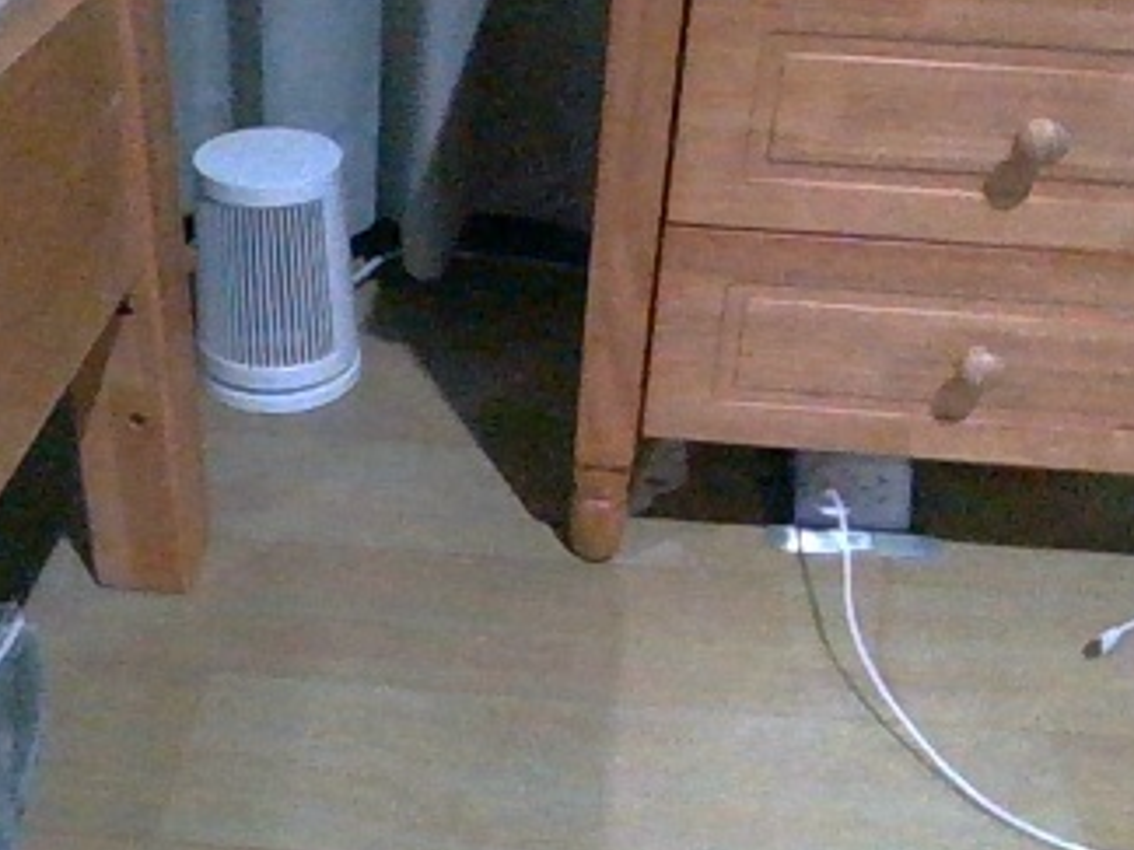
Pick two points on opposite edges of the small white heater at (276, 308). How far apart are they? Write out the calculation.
Real size ≈ 20.7 cm
Opposite edges: (271, 127), (280, 410)
Apparent size = √((280 − 271)² + (410 − 127)²) = 283 px
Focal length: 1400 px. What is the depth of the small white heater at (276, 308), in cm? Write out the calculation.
Depth = focal length × real size ÷ apparent size = 1400 × 20.7 ÷ 283 = 102.4 cm
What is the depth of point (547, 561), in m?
0.919
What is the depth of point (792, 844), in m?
0.730
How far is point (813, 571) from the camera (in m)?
0.912
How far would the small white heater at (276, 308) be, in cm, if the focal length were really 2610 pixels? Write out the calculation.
Depth = focal length × real size ÷ apparent size = 2610 × 20.7 ÷ 283 = 190.9 cm
